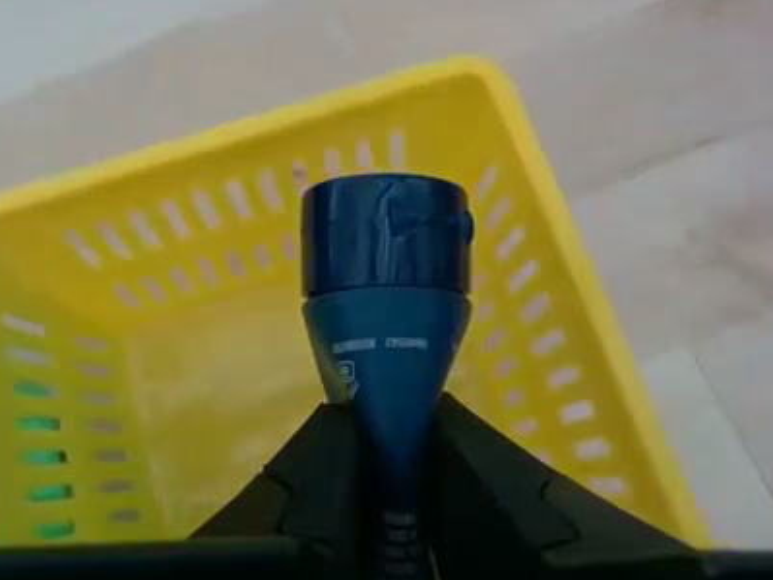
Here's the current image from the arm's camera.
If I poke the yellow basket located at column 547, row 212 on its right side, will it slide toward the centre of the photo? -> Yes.
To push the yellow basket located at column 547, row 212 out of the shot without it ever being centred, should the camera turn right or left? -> Left.
